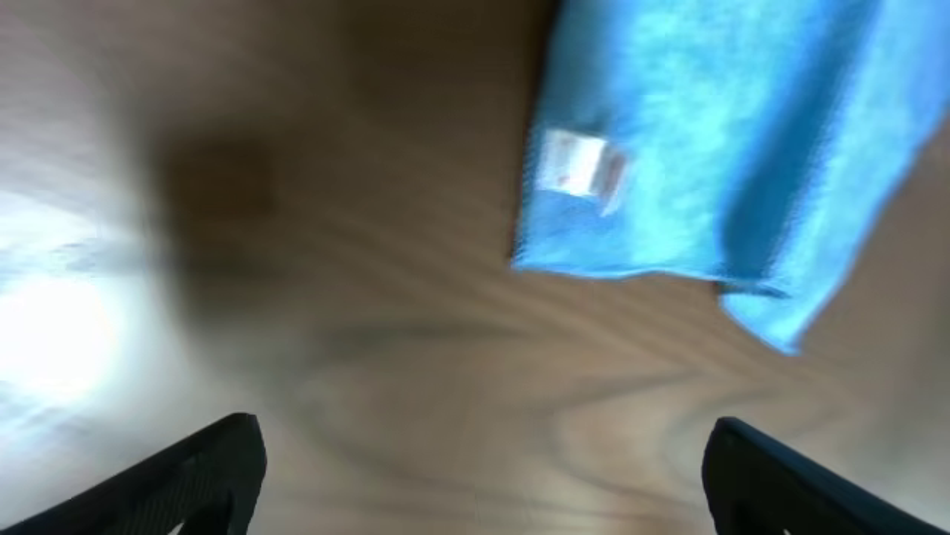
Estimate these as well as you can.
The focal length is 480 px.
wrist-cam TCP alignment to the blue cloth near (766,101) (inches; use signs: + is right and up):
[+4.9, +1.8]
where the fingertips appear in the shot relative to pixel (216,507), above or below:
above
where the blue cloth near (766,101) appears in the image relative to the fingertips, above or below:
above
